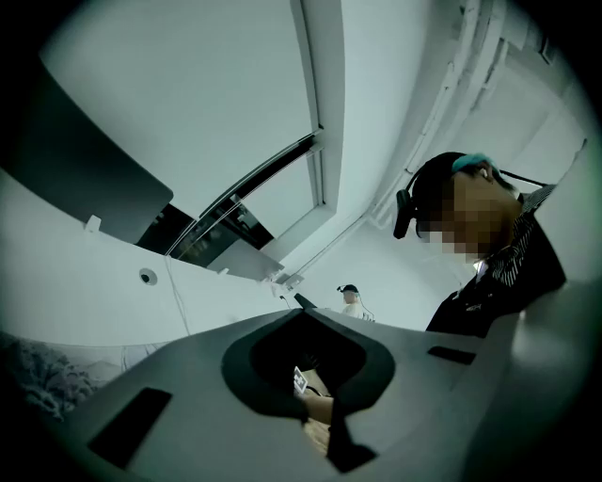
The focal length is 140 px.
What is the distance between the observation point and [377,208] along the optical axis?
7.357 ft

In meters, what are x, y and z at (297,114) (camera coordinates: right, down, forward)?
(-0.009, -0.610, 0.547)

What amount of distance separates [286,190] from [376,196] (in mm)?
1857

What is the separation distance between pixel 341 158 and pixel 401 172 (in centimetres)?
115.7

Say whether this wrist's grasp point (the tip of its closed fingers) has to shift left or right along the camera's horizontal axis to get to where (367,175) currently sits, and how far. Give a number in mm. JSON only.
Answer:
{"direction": "right", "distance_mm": 664}

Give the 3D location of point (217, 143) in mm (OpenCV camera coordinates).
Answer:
(-315, -379, 440)

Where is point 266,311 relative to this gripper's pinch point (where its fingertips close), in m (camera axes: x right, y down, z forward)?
(-0.237, 0.429, 0.810)

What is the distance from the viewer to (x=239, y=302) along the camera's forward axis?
71.7cm

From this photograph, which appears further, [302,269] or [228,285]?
[302,269]

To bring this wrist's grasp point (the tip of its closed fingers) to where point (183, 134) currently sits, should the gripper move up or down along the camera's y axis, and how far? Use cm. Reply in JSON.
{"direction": "up", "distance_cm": 41.8}

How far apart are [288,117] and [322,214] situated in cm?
99.2

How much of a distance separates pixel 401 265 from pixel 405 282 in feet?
1.07

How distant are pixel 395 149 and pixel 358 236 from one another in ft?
5.37

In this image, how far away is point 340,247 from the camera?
2.60m

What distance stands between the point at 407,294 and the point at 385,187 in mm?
1923

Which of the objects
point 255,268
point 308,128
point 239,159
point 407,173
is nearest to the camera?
point 239,159

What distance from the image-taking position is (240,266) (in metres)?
0.83

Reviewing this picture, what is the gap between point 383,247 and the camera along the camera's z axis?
97.50 inches

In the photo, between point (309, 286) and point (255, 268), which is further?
point (309, 286)

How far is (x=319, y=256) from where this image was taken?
2.43 metres

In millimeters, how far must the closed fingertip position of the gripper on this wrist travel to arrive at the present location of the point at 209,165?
641

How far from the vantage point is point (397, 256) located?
238.3 cm

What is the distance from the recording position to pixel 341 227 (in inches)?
83.04

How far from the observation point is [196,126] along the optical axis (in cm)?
34.2

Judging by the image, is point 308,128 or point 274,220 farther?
point 274,220

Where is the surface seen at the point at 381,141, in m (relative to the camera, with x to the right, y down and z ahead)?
(0.675, -0.829, 0.940)

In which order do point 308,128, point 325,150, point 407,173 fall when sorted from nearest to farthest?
point 308,128 → point 325,150 → point 407,173
